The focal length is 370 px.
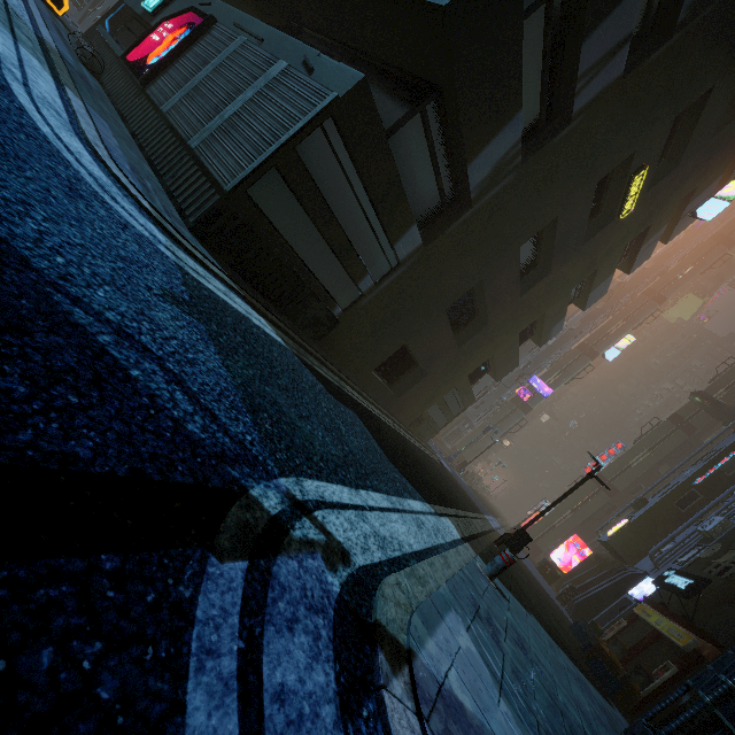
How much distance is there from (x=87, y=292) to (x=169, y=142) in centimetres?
635

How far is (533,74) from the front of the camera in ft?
25.4

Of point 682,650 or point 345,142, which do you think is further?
point 682,650

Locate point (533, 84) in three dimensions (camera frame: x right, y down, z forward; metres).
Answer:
(3.58, -6.11, 7.93)

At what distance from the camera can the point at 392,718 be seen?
1643 mm

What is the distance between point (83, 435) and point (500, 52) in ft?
27.4

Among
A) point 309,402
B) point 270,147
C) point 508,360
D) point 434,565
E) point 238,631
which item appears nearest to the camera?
point 238,631

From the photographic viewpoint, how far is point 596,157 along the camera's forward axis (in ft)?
33.8

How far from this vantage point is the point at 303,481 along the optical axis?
272cm

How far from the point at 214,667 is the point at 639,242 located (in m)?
22.4

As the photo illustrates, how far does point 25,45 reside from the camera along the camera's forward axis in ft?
17.6

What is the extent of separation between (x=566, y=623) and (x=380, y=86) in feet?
57.1

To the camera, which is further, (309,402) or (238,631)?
(309,402)

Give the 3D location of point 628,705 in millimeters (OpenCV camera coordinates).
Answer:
(6398, 8283, 9000)

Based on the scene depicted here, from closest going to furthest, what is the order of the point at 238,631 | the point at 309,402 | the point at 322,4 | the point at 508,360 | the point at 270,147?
the point at 238,631 → the point at 309,402 → the point at 270,147 → the point at 322,4 → the point at 508,360

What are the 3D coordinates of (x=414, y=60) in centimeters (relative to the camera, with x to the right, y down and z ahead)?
(86, -570, 682)

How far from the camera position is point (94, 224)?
2828 millimetres

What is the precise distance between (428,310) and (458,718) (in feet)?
31.9

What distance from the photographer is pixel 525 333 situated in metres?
18.5

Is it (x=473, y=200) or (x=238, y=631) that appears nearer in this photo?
(x=238, y=631)

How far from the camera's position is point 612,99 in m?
8.93

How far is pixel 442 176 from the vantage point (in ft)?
27.2

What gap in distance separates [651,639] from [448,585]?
1255 cm
